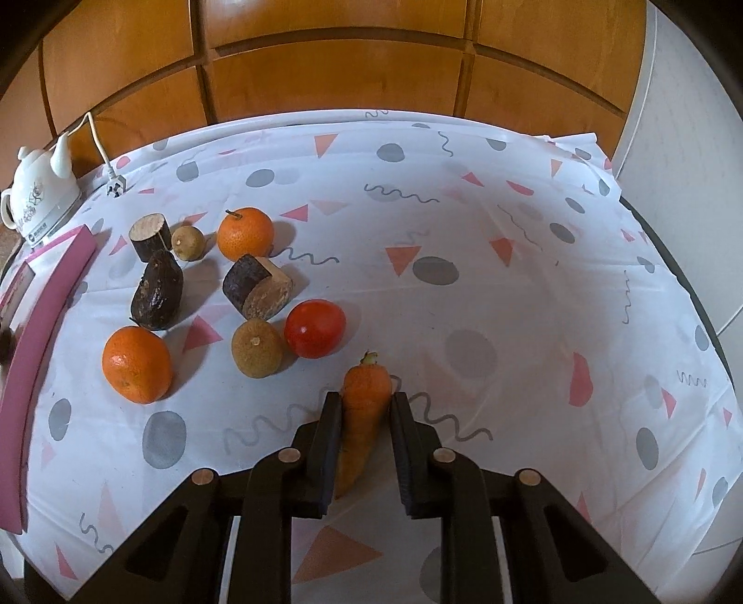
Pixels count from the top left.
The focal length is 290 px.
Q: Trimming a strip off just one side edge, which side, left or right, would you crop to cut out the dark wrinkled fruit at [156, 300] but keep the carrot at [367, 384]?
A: left
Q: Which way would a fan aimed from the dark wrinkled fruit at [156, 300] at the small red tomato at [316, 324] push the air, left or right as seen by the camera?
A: right
